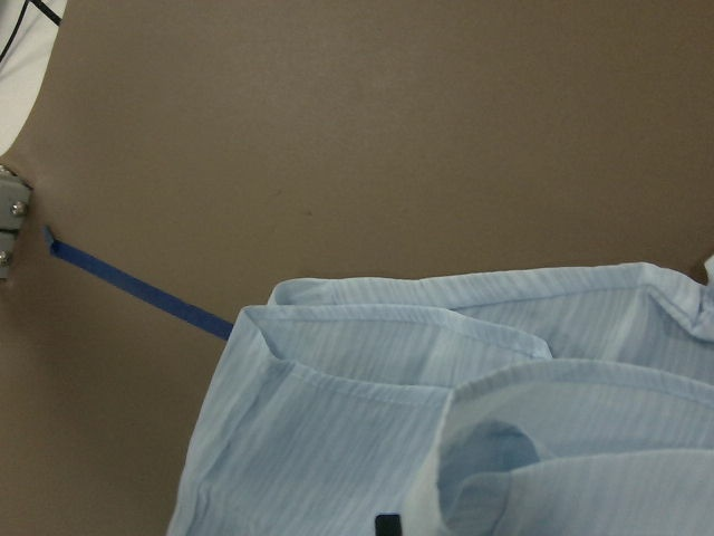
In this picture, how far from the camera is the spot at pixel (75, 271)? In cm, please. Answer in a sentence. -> The spot at pixel (75, 271) appears at a camera distance of 31.5 centimetres.
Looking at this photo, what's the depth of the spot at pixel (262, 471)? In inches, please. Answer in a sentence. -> The camera is separated from the spot at pixel (262, 471) by 10.4 inches.
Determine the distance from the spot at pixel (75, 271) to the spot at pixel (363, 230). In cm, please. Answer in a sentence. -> A string stretched from the spot at pixel (75, 271) to the spot at pixel (363, 230) would measure 18.7 centimetres.
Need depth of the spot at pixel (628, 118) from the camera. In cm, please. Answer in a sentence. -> In this image, the depth of the spot at pixel (628, 118) is roughly 21.5 centimetres.
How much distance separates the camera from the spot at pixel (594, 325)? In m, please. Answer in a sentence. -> Looking through the camera, the spot at pixel (594, 325) is about 0.214 metres away.
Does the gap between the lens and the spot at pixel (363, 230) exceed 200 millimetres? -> Yes.
